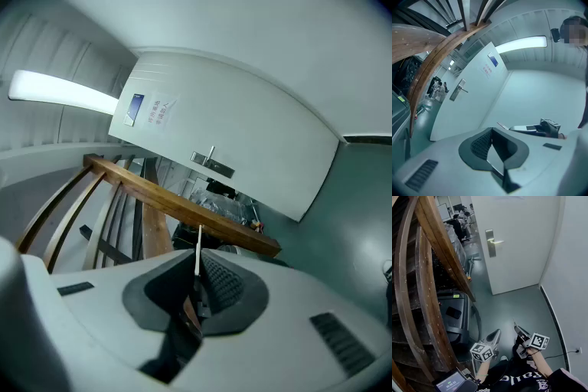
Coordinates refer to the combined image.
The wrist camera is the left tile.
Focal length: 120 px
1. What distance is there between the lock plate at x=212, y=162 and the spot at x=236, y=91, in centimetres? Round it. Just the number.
58
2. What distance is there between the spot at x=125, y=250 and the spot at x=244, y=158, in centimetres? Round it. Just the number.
235
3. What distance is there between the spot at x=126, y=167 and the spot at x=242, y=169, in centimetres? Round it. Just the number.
139
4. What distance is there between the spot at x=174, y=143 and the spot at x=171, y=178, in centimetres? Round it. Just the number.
425
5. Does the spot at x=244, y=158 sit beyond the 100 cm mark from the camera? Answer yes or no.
no
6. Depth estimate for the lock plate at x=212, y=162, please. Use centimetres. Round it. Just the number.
86
